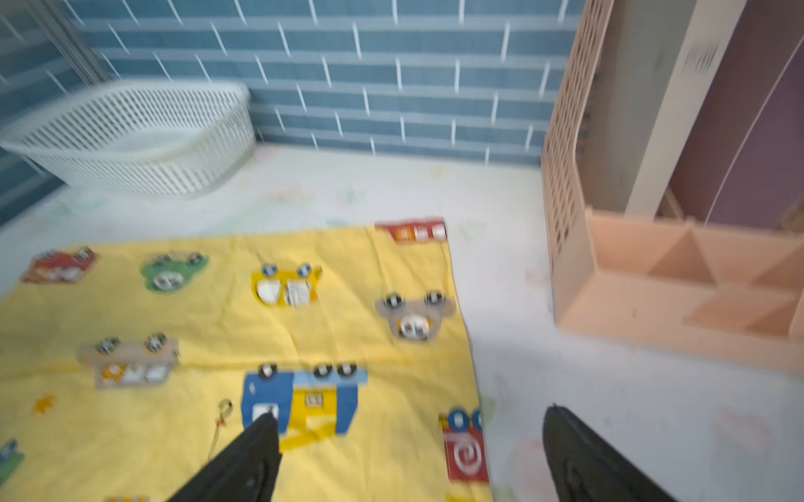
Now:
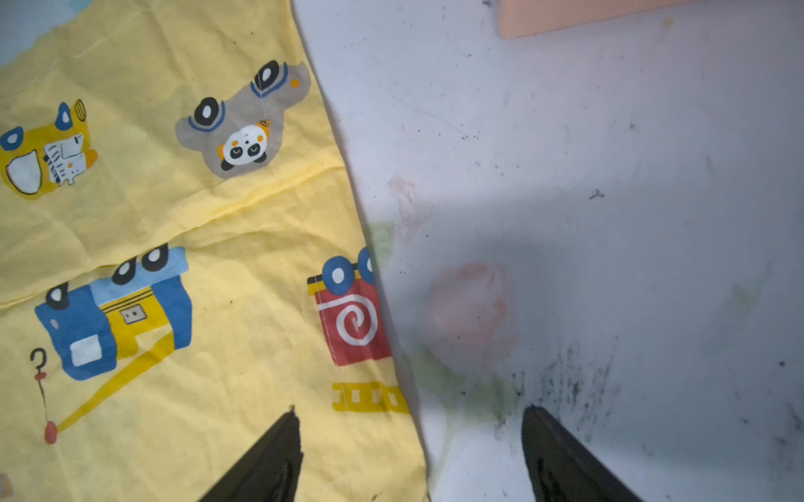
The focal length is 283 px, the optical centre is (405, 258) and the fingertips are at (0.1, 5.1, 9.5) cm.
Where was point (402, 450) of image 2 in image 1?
out of view
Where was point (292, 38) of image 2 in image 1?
[450, 287]
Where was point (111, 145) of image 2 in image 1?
[330, 296]
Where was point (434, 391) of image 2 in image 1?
out of view
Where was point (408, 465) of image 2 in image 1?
out of view
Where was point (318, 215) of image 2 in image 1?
[451, 379]
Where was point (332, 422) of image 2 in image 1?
out of view
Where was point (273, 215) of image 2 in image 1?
[423, 370]
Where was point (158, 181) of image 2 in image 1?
[355, 326]
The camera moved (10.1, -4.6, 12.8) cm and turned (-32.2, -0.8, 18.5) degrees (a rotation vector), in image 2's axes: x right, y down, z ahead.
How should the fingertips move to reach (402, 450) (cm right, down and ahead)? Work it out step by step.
Match in image 1: out of view, so can't triangulate
Estimated depth ≈ 13.0 cm
Right of the camera ≈ -0.1 cm
Down from the camera ≈ 8.2 cm
Offset = (right, down, depth) - fingertips = (-0.1, 8.2, 13.0) - (0.1, 5.1, 9.5) = (-0.2, 3.1, 3.5) cm
Between the fingers? no
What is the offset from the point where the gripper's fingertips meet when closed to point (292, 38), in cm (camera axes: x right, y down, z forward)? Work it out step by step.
Match in image 1: (450, 287)
Lens distortion: small
Corrected for the turn = (450, 287) rotated by (32.2, 0.8, -18.5) degrees = (439, 101)
Shift in x = 439 - 292 = 147 px
Pixels from centre = 439 - 405 = 34 px
Depth = (focal length × move right - pixels from centre × move ahead) / shift = (283 × 10.1 - 34 × 12.8) / 147 = (2858.3 - 435.2) / 147 = 2423.1 / 147 = 16.5 cm
Right of the camera ≈ -6.6 cm
Down from the camera ≈ -12.1 cm
Offset = (right, down, depth) - fingertips = (-6.6, -12.1, 16.5) - (0.1, 5.1, 9.5) = (-6.7, -17.2, 7.0) cm
Between the fingers? no
